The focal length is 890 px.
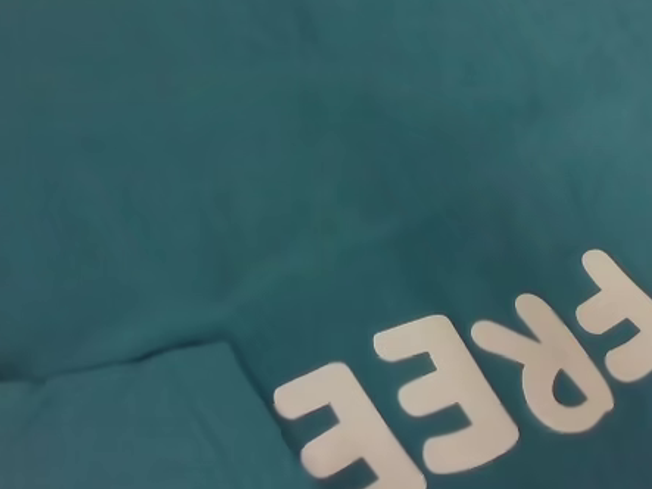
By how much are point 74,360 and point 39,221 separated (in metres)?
0.06

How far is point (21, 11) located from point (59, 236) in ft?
0.36

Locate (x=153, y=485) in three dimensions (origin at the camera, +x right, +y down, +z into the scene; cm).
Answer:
(-5.3, 7.4, 27.5)

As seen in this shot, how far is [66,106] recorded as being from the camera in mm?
345

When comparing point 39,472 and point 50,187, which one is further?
point 50,187

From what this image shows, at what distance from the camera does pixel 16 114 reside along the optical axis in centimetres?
34.0

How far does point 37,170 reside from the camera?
328mm

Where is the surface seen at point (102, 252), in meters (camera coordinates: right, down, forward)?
(-0.080, 0.003, 0.315)

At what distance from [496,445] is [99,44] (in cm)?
21.9

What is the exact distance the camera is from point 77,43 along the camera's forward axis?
362mm

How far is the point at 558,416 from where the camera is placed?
31.2cm

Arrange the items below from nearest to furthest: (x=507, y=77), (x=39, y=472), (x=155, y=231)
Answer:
(x=39, y=472) < (x=155, y=231) < (x=507, y=77)

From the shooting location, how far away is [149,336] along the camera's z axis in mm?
303

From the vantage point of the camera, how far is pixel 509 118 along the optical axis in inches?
14.80

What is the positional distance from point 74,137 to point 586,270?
0.656 ft

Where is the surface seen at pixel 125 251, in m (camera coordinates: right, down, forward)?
(-0.072, 0.002, 0.317)

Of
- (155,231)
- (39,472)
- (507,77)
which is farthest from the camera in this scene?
(507,77)

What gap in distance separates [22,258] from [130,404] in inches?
2.65

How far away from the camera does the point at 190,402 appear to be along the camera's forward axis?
0.955 feet

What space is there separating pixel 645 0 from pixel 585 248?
0.14 meters

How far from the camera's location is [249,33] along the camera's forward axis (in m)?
0.38

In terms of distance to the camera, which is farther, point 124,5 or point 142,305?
point 124,5

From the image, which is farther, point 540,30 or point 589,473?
point 540,30
